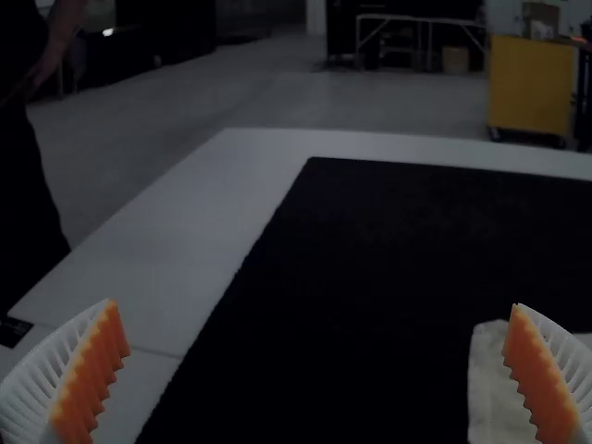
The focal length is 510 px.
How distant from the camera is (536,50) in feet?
10.033

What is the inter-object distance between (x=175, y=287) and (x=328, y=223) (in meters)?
0.223

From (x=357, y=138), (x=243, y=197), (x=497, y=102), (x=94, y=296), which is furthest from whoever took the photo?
(x=497, y=102)

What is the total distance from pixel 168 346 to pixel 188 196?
0.369m

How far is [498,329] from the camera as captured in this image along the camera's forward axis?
0.445 metres

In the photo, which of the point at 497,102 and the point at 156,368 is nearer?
the point at 156,368

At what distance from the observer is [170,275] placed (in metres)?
0.559

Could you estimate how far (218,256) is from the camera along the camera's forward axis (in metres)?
0.599

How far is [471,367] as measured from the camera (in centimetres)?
40.0

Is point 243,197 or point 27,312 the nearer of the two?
point 27,312

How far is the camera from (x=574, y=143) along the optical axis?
3.288 metres

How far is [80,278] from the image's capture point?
0.546m

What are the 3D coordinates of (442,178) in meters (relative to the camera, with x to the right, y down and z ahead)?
(0.203, -0.086, 0.818)

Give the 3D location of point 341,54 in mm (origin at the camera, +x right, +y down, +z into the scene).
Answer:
(274, -2132, 5835)

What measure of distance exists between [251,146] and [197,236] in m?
0.409

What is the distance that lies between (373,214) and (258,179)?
23.1 centimetres

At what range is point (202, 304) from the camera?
0.510 metres

